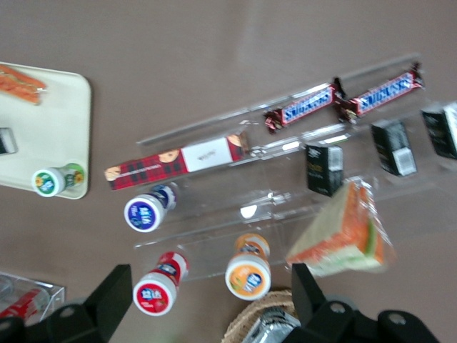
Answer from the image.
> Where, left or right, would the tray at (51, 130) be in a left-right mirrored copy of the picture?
Right
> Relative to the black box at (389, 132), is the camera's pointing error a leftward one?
Yes
